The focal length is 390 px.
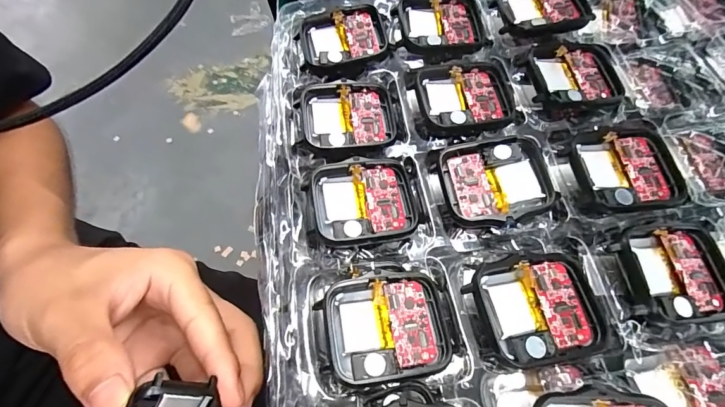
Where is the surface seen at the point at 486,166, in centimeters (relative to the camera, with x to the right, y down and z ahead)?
(5.5, -1.6, 17.3)

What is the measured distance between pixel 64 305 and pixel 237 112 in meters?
1.10

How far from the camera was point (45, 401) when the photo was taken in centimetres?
31.3

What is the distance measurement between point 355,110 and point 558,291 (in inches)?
4.63

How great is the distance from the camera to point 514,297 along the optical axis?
0.15 m

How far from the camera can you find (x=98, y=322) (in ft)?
0.58

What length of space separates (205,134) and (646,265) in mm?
1203

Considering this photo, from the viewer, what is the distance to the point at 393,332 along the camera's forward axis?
0.14m

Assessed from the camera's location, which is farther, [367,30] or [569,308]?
[367,30]

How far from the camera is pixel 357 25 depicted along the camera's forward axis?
0.21 metres

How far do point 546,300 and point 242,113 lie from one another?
117.8 cm

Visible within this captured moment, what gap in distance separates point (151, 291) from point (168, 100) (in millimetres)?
1167

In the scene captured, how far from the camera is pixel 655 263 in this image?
0.492 feet

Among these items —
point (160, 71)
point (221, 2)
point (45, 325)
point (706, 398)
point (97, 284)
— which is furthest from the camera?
point (221, 2)

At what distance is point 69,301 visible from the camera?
0.18 m

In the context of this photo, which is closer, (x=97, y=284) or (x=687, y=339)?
(x=687, y=339)

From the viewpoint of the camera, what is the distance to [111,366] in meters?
0.16

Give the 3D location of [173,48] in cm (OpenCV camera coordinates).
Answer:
(-63.4, -51.8, 131.9)

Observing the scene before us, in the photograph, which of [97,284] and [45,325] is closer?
[45,325]

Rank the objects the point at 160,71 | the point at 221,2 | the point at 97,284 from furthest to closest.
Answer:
the point at 221,2, the point at 160,71, the point at 97,284

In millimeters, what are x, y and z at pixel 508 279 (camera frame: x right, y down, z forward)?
(56, 29, 151)

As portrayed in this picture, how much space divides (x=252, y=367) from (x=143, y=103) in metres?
1.20

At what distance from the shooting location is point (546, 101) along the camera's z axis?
7.37 inches
